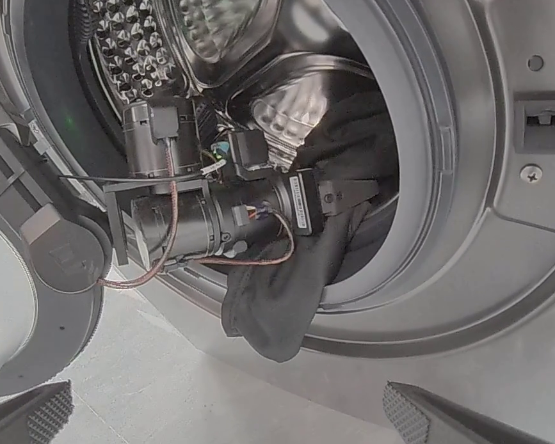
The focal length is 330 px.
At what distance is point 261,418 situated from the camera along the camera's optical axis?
50.5 cm

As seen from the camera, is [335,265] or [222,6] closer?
[335,265]

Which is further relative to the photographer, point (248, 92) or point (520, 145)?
point (248, 92)

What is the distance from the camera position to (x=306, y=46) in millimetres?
397

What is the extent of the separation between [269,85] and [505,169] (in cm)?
41.8

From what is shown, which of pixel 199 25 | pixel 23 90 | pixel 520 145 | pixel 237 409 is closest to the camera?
pixel 520 145

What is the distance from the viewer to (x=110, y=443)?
532 mm

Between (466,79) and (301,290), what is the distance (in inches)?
7.33

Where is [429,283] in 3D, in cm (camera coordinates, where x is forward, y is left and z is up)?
(18.4, -8.7, -3.4)

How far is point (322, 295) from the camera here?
0.809ft

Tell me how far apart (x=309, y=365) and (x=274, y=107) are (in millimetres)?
369

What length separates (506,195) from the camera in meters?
0.12

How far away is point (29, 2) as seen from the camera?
149 millimetres

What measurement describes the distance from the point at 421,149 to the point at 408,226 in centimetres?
4.4

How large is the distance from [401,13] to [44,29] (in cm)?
24.2

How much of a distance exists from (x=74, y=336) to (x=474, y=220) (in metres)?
0.46

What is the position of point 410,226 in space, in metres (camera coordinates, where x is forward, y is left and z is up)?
(0.156, -0.063, -0.002)

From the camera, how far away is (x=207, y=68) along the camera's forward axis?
50.4cm

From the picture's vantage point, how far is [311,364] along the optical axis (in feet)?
1.19

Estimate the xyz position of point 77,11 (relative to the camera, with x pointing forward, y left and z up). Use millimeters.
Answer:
(204, 151, 168)

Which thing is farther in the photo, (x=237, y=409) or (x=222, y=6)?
(x=237, y=409)

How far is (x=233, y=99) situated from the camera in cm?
53.1

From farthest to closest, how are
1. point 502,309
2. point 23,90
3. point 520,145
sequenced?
point 23,90, point 502,309, point 520,145
